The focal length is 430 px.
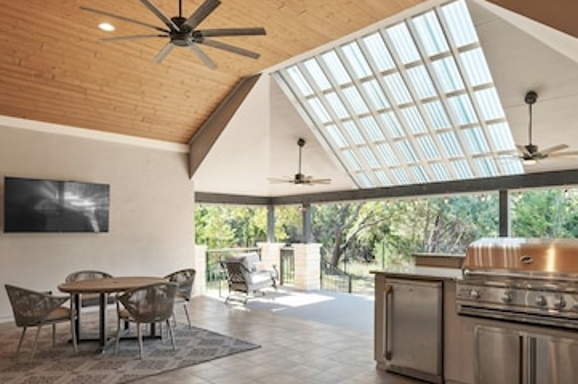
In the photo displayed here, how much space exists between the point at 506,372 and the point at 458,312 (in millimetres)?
574

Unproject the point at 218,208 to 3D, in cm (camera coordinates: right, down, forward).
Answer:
(-296, 83, 1929)

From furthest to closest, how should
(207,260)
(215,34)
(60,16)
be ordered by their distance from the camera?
(207,260) > (60,16) > (215,34)

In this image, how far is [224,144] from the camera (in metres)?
8.47

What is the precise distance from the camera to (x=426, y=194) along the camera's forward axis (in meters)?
9.18

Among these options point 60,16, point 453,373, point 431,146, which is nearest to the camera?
point 453,373

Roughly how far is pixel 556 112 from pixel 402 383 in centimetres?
524

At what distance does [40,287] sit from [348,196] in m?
6.75

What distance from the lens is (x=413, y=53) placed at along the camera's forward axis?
23.3 feet

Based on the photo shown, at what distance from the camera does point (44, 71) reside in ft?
21.1

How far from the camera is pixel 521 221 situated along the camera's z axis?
599 inches

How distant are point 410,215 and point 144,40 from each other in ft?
41.8

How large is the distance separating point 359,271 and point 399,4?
534 inches

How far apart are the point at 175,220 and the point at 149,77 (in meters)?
2.86

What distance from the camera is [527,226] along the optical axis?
1519cm

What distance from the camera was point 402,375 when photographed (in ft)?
12.3

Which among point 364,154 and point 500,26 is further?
point 364,154

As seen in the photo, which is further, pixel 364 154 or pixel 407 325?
pixel 364 154

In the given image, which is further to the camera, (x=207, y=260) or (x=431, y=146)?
(x=207, y=260)

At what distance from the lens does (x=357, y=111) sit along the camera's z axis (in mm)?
8827

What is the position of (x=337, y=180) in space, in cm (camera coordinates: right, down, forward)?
(127, -26, 1074)

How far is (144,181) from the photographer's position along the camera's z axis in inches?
329

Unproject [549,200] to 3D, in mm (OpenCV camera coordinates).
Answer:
(9653, 336, 14778)
